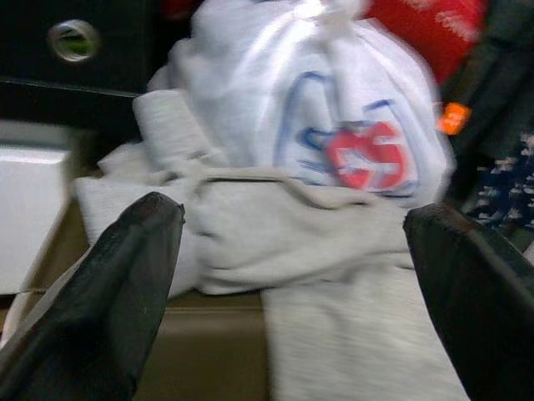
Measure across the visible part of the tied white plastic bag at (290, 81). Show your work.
Real size ≈ 29.2 cm
Edges: (171, 53), (434, 115)
Size in pixels = √((434 - 171)² + (115 - 53)²) = 270 px
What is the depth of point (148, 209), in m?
0.084
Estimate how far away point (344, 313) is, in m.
0.222
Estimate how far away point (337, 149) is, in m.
0.294
